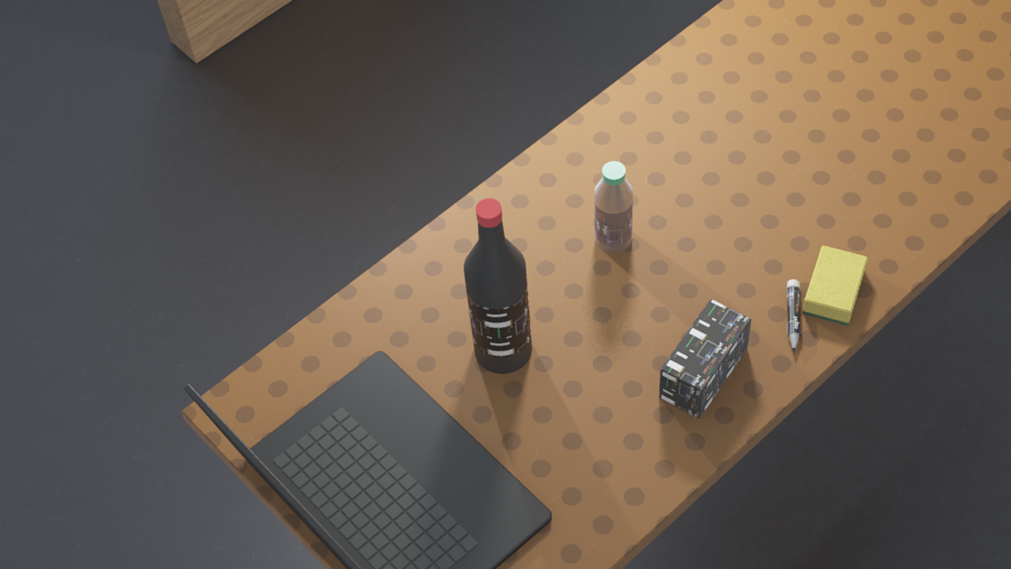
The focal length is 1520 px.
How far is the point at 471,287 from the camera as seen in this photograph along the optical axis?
6.000 feet

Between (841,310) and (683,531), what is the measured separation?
0.764 meters

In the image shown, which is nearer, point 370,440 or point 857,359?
point 370,440

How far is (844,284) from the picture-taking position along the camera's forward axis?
6.490 feet

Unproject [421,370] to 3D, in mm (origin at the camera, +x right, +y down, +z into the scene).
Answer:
(-110, 113, 1977)

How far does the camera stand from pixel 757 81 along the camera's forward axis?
2.234 meters

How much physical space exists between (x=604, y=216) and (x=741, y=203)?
0.723 ft

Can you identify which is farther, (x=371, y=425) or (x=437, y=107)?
(x=437, y=107)

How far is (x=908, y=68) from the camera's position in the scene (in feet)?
7.323

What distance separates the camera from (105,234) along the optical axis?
3.045m

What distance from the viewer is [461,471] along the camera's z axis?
1.875 metres

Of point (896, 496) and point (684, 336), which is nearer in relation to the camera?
point (684, 336)

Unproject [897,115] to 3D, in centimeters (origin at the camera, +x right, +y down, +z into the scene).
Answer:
(56.4, -24.4, 218.2)

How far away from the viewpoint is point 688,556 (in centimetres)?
257.5

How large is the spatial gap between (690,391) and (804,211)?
1.208 ft

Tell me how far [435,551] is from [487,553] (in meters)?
0.062

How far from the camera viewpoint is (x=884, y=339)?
110.34 inches
